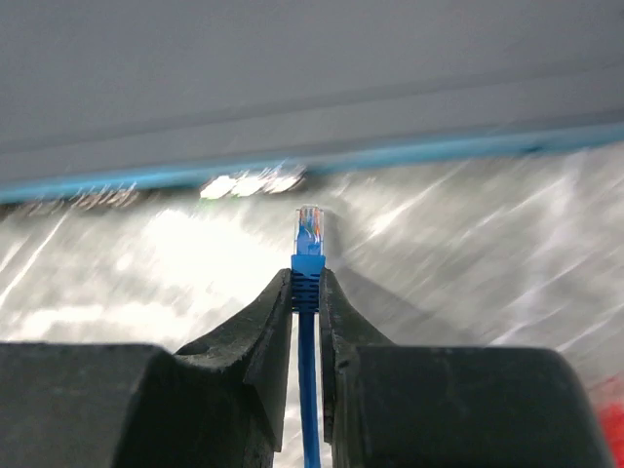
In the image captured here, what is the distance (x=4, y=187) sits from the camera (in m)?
0.175

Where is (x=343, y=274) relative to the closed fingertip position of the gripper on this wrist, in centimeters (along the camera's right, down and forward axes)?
(1.6, 0.1, 2.5)

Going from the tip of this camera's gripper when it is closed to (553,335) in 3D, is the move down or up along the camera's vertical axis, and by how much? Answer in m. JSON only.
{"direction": "down", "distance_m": 0.024}

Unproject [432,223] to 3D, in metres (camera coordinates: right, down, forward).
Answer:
(0.048, -0.004, 0.164)

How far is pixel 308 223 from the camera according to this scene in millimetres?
146

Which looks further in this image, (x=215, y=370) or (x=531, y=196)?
(x=531, y=196)

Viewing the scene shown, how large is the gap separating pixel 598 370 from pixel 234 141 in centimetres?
17.8

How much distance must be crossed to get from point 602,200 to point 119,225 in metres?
0.221

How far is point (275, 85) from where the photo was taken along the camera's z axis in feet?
0.535

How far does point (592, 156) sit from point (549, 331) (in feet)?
0.237

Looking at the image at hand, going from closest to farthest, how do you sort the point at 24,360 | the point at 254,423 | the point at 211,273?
the point at 24,360 < the point at 254,423 < the point at 211,273

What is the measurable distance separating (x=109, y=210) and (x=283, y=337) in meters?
0.142

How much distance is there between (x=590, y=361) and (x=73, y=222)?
25.4 centimetres

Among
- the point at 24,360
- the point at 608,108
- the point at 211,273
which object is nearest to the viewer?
the point at 24,360

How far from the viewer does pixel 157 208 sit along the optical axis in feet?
0.631

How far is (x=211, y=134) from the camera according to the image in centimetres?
16.6

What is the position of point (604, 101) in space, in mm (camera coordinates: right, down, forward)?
(111, -51, 148)

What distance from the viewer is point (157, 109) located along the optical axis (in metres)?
0.167

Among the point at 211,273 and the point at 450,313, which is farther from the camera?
the point at 211,273

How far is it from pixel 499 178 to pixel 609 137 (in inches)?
1.69

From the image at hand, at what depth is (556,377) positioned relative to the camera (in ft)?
0.104

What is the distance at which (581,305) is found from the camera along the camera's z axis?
154 millimetres

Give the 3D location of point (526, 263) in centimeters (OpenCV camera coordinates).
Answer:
(8.6, 1.3, 15.7)

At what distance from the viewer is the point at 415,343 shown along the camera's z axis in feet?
0.555

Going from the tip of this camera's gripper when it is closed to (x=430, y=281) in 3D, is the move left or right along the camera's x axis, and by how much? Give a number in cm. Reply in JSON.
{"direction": "right", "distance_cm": 5.3}

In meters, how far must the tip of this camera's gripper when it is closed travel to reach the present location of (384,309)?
0.044
